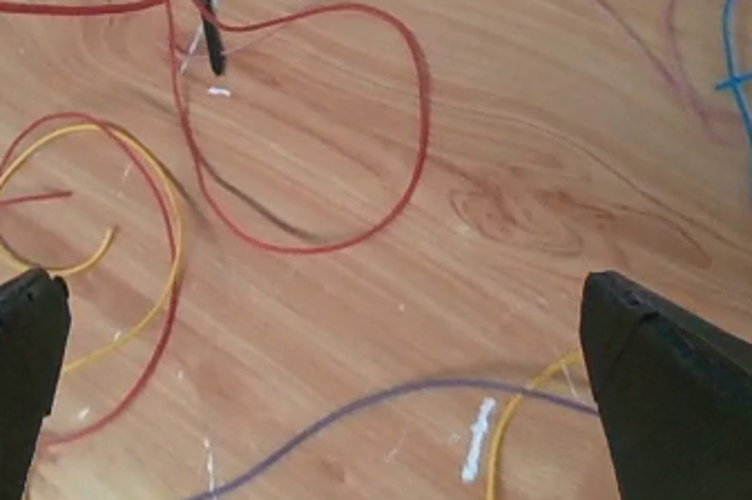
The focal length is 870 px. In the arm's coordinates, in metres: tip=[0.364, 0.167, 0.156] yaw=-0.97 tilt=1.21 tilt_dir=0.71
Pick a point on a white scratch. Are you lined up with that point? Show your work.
White scratch: pixel (489, 405)
Spot straight below the gripper: (431, 373)
Gap right in the image ≈ 0.018 m
Gap up in the image ≈ -0.010 m
Image right, in the arm's axes = (cos(yaw), sin(yaw)) = (cos(-0.97), sin(-0.97)) = (0.565, -0.825)
Image up, in the arm's axes = (-sin(yaw), cos(yaw)) = (0.825, 0.565)
Move = gap right * image right + gap up * image up = 0.018 * (0.565, -0.825) + (-0.010) * (0.825, 0.565) = (0.002, -0.020) m
Target = tip + move = (0.364, 0.167) + (0.002, -0.020) = (0.366, 0.147) m
Distance to move = sqrt(0.002^2 + (-0.020)^2) = 0.02010 m
Lined up (within 0.02 m)? 0.02010 >= 0.02, so no
